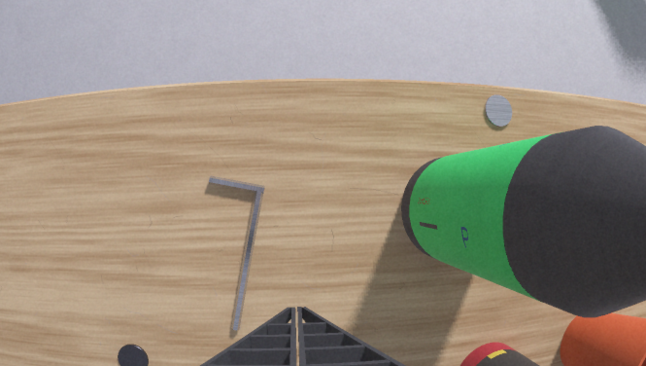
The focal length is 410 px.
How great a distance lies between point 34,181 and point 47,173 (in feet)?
0.036

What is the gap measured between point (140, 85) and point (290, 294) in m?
1.066

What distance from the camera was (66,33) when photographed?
1.066m

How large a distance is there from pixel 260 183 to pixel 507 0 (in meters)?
1.385

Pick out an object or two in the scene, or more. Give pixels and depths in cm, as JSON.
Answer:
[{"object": "bottle", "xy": [565, 219], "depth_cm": 10.0}, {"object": "coin", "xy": [133, 359], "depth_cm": 21.5}, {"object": "cup", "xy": [620, 358], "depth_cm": 18.5}, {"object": "hex key", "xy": [249, 240], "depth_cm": 22.3}]

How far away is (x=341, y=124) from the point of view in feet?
0.773

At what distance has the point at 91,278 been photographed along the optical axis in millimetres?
215

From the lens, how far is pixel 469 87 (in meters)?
0.246

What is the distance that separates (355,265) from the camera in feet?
0.770

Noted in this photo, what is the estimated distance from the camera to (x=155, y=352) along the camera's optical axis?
219 millimetres

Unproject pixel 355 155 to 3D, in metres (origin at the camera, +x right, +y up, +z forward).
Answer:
(0.019, 0.016, 0.236)

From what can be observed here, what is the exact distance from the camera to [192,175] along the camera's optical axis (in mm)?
225

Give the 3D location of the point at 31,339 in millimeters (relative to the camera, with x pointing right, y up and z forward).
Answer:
(-191, -102, 208)

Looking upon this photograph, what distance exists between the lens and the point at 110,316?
216 millimetres

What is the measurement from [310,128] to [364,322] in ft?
0.389
